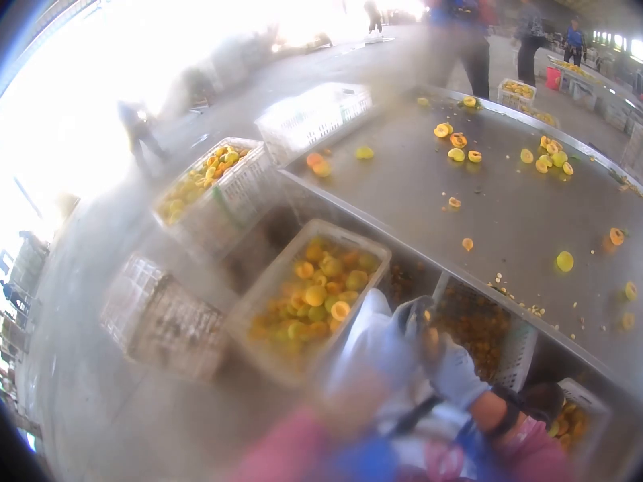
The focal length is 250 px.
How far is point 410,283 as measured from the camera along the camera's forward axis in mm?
960

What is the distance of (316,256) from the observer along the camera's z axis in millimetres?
885

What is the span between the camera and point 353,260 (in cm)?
86.3

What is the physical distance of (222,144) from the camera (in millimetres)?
1085

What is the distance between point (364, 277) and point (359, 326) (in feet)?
0.94

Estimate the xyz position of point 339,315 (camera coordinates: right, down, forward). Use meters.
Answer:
(0.051, 0.222, 0.705)

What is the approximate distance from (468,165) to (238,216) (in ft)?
3.01

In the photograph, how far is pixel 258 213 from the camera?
103.8 centimetres

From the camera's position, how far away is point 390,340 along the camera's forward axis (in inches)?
12.82

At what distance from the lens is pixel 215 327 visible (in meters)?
0.93

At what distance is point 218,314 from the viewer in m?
0.95

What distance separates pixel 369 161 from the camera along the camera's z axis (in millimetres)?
873

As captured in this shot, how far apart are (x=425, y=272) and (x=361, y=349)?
64.9cm

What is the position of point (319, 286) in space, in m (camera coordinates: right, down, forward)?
(-0.008, 0.142, 0.760)

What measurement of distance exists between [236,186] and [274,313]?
50.2cm

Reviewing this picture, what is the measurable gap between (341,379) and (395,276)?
1.966ft

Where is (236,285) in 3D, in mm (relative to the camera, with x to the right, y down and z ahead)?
(-446, 230, 1216)

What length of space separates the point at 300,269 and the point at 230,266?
41.1 cm
